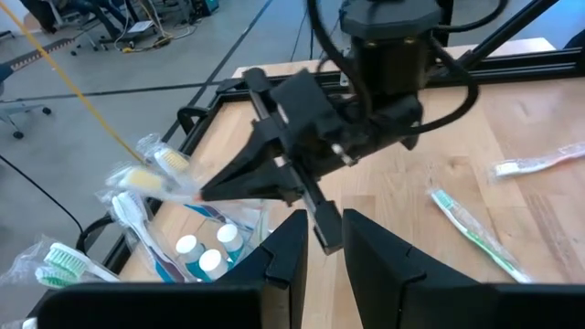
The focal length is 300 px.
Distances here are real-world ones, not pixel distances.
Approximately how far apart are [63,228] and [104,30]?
368.5 centimetres

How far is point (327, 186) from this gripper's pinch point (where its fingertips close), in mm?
347

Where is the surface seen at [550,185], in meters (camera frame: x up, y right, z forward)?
(-0.023, 0.334, 0.382)

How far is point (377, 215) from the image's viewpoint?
39.9 cm

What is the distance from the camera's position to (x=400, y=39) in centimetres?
20.3

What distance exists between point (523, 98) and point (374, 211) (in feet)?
1.188

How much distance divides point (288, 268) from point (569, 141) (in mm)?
545

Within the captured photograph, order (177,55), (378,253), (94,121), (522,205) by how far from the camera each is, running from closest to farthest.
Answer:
(378,253) → (522,205) → (94,121) → (177,55)

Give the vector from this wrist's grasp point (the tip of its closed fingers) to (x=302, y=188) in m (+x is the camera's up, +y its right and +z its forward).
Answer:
(0.002, -0.004, 0.133)

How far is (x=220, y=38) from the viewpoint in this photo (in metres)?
3.488

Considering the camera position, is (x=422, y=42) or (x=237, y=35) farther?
(x=237, y=35)

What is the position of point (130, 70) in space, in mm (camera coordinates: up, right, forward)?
(1085, -1851, 3301)

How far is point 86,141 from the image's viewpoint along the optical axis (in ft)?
7.807

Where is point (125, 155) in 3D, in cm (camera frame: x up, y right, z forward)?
(8.2, -121.8, 211.7)

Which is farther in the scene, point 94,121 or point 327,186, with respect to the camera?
point 94,121

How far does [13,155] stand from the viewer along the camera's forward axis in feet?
7.958

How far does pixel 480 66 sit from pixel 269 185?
565 mm

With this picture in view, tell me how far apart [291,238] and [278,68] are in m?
0.753

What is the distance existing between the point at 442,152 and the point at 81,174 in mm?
2360

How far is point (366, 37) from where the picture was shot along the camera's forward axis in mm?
204

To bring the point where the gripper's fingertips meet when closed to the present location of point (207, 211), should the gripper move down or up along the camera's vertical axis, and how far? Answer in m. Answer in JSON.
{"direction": "down", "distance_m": 0.030}

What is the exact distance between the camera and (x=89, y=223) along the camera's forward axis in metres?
1.688

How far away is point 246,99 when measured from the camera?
2.247ft

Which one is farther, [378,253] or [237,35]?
[237,35]

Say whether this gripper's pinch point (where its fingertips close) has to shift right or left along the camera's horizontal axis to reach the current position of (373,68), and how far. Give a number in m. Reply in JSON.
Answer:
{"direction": "right", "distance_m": 0.049}

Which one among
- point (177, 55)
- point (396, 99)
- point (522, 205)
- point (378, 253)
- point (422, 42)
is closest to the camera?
point (378, 253)

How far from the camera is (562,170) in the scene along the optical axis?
1.290ft
